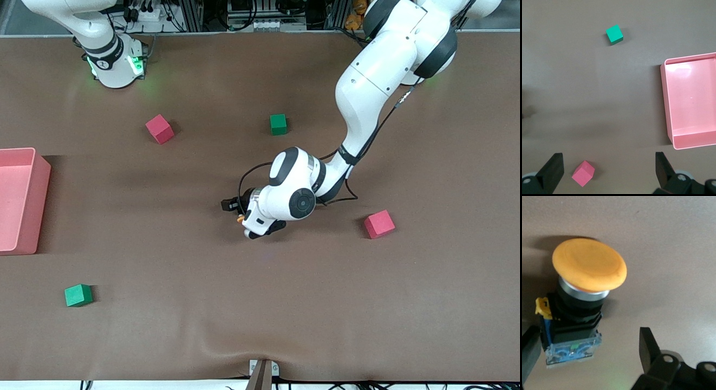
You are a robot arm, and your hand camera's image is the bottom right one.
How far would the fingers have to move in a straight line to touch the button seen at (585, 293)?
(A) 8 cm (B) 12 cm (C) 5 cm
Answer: (A) 8 cm
